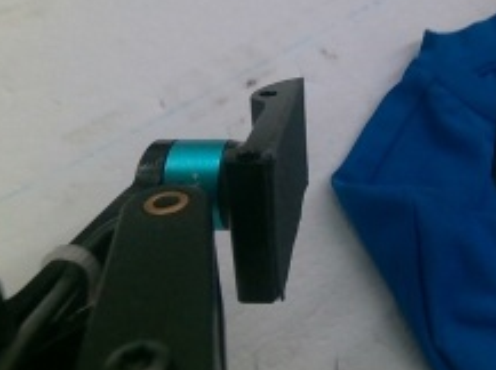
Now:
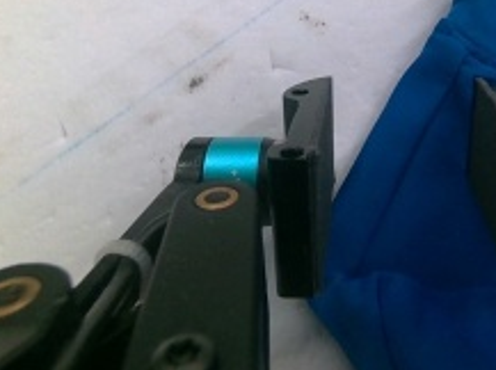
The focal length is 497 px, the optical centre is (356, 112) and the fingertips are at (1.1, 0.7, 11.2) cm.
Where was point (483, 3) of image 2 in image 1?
[440, 51]
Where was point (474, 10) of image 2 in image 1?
[435, 55]
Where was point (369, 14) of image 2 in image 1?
[365, 54]
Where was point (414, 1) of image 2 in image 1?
[394, 49]
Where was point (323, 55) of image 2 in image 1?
[335, 76]
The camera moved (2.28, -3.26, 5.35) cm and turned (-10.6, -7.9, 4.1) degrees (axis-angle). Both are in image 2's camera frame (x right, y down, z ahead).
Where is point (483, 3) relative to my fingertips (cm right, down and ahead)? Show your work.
Same point in image 1: (440, 51)
Lens distortion: small
With the camera's turn undone = (440, 51) rotated by (10.6, 7.9, -4.1) degrees = (510, -59)
Parallax in y = -59 - 3 = -62 px
Pixels from centre = -59 - 112 = -171 px
Depth = (focal length · move down - pixels from centre · move ahead) / parallax = (497 · (-3.26) - (-171) · 5.35) / (-62) = (-1620.22 - (-914.85)) / (-62) = -705.37 / (-62) = 11.4 cm
Right of the camera = (x - centre x) · depth / focal length = (483 - 356) · 11.4 / 497 = 2.9 cm
Down from the camera = (y - centre y) · depth / focal length = (3 - 112) · 11.4 / 497 = -2.5 cm
Offset = (right, down, depth) - fingertips = (2.9, -2.5, 11.4) - (1.1, 0.7, 11.2) = (1.8, -3.2, 0.2) cm
Between the fingers? no
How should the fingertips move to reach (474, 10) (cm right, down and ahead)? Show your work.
Same point in image 1: (435, 55)
Lens distortion: small
With the camera's turn undone = (435, 55) rotated by (10.6, 7.9, -4.1) degrees = (504, -54)
Parallax in y = -54 - 10 = -64 px
Pixels from centre = -54 - 112 = -166 px
Depth = (focal length · move down - pixels from centre · move ahead) / parallax = (497 · (-3.26) - (-166) · 5.35) / (-64) = (-1620.22 - (-888.1)) / (-64) = -732.12 / (-64) = 11.4 cm
Right of the camera = (x - centre x) · depth / focal length = (474 - 356) · 11.4 / 497 = 2.7 cm
Down from the camera = (y - centre y) · depth / focal length = (10 - 112) · 11.4 / 497 = -2.3 cm
Offset = (right, down, depth) - fingertips = (2.7, -2.3, 11.4) - (1.1, 0.7, 11.2) = (1.6, -3.0, 0.2) cm
Between the fingers? no
